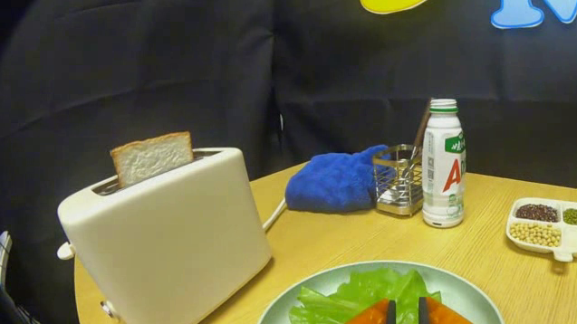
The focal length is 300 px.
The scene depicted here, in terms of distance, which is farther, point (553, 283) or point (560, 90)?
point (560, 90)

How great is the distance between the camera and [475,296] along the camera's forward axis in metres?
0.183

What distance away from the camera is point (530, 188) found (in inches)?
16.55

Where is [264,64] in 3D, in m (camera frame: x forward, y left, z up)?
(1.136, 0.123, 0.434)

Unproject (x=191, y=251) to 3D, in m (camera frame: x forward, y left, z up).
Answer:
(0.263, 0.099, -0.090)

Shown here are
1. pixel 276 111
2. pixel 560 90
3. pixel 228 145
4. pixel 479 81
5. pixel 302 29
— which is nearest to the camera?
pixel 560 90

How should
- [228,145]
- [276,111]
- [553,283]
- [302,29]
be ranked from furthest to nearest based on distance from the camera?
1. [276,111]
2. [228,145]
3. [302,29]
4. [553,283]

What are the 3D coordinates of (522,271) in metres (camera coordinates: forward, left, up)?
(0.227, -0.243, -0.140)

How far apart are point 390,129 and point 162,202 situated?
626mm

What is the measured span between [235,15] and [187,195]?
1.022m

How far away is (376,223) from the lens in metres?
0.424

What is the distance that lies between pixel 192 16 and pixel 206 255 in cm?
100.5

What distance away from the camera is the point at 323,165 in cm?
55.4

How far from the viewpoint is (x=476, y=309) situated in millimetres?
176

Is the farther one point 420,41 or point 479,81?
point 420,41

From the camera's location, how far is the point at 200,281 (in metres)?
0.267

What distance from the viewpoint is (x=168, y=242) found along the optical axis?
0.244 meters

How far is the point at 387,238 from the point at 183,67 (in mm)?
933

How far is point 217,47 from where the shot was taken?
1.017 m

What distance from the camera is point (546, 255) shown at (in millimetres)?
234

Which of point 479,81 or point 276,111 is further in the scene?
point 276,111

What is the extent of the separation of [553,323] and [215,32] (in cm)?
123.0

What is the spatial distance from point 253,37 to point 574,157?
113.8cm
